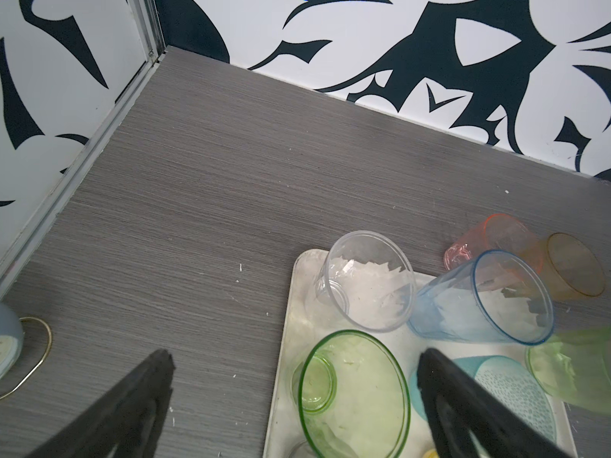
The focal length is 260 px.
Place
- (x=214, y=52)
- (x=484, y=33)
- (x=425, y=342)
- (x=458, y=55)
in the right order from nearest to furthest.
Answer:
(x=425, y=342) < (x=484, y=33) < (x=458, y=55) < (x=214, y=52)

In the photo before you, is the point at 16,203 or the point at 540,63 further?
the point at 540,63

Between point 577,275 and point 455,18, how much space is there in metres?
0.391

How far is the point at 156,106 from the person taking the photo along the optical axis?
1.340 feet

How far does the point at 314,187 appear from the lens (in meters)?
0.417

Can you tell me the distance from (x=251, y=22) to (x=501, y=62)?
43.4 cm

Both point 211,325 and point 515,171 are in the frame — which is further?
point 515,171

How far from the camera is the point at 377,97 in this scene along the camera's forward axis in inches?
20.27

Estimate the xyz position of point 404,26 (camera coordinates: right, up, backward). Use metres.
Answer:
(0.160, 0.310, -0.417)

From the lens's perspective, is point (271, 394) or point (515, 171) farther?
point (515, 171)

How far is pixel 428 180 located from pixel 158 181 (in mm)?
459

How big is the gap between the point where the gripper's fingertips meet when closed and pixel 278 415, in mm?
236

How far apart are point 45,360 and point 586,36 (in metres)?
0.822

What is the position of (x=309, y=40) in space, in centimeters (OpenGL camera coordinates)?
(0.6, 31.5, -44.5)

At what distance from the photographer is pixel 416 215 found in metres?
0.445

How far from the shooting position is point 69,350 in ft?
0.854

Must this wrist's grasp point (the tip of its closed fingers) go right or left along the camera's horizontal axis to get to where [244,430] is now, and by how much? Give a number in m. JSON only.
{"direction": "left", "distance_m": 0.059}

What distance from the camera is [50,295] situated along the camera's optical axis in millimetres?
273

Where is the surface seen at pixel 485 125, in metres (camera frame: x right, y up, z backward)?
(0.367, 0.199, -0.539)

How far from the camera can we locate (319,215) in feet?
1.305

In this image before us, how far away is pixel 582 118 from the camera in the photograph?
0.507m

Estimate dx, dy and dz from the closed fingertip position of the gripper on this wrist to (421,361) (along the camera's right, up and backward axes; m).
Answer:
(0.049, 0.001, -0.003)

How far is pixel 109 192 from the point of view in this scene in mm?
333

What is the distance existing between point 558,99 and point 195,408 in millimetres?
733

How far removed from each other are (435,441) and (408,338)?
0.288m

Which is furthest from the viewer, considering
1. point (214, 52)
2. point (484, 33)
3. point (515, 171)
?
point (515, 171)

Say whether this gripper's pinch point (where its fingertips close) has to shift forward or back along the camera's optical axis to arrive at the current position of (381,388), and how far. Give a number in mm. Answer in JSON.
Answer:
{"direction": "forward", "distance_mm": 113}
